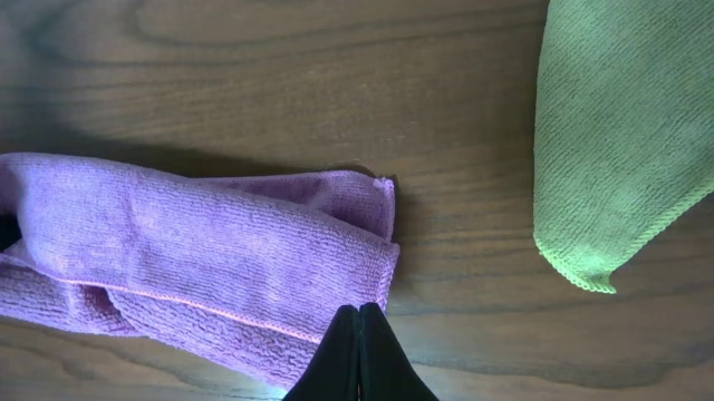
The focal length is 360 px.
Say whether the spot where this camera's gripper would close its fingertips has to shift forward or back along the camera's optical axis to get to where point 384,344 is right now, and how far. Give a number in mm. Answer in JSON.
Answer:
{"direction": "back", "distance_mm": 23}

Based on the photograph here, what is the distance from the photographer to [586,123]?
0.159 meters

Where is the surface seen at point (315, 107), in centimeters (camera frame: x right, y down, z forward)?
(-2.2, -5.3, 20.9)

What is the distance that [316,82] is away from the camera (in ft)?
0.689

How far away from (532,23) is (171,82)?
0.714ft

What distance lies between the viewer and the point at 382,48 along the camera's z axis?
201 millimetres

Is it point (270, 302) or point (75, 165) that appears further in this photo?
point (75, 165)

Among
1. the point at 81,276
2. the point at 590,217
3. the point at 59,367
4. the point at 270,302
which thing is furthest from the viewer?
the point at 59,367

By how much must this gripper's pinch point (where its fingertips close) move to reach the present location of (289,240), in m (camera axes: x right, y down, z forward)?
(-0.030, -0.015, 0.078)

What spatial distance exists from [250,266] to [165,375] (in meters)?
0.109

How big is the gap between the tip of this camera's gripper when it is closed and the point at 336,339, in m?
0.022

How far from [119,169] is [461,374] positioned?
0.217 meters

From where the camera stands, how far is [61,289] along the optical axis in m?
0.221

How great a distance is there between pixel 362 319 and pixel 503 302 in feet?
0.396

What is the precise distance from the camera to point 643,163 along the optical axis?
6.15 inches

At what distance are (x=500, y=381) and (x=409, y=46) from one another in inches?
7.05

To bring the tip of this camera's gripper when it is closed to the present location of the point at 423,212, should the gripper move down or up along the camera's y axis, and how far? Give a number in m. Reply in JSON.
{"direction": "up", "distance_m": 0.028}

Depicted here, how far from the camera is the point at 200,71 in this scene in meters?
0.231

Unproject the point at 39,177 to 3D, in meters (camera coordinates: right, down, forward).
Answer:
(-0.192, -0.013, 0.219)

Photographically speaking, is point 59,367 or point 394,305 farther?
point 59,367

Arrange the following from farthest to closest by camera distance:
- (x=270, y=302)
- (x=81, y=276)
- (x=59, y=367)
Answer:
(x=59, y=367) → (x=81, y=276) → (x=270, y=302)

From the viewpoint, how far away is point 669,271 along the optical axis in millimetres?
161

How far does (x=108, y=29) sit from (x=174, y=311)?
0.204m

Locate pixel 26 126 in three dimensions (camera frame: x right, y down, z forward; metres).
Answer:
(-0.244, -0.054, 0.268)

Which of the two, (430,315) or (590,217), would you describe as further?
(430,315)

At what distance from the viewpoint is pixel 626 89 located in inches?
6.12

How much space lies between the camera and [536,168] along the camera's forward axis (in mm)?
170
